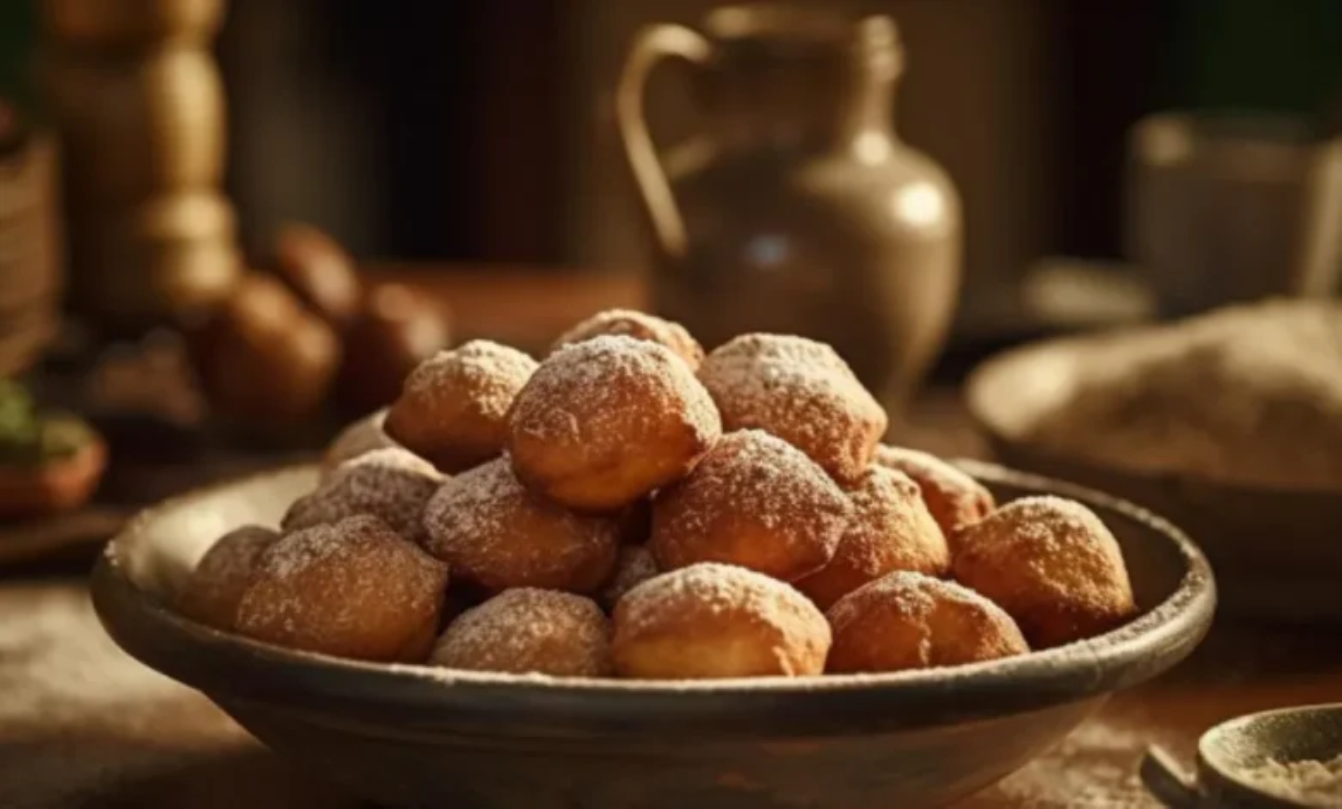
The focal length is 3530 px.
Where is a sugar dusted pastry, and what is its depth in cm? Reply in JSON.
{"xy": [609, 424], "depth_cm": 83.2}
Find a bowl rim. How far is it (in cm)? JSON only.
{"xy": [659, 703], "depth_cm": 76.5}
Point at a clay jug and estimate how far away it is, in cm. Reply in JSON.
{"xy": [795, 191], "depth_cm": 125.9}
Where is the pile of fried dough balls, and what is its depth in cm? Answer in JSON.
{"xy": [654, 524], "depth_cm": 84.8}
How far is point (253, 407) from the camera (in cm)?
135.7
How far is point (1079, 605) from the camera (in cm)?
85.5
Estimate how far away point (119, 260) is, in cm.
154.1
